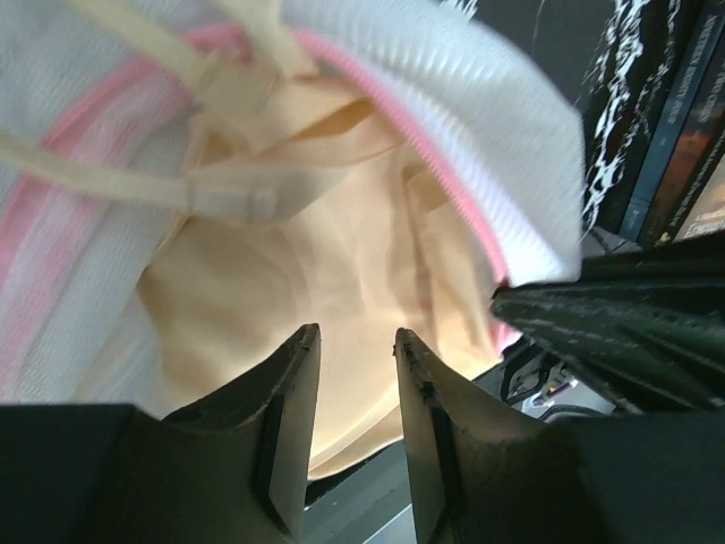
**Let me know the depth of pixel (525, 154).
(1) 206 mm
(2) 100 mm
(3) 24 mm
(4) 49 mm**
2

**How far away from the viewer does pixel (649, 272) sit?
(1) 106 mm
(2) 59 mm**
1

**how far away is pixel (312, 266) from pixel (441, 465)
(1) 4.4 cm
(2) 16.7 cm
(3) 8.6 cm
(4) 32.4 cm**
3

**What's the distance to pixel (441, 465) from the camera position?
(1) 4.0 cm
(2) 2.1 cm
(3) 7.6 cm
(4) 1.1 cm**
3

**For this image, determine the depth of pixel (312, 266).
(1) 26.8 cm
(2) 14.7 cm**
2

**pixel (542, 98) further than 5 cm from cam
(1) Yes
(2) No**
1

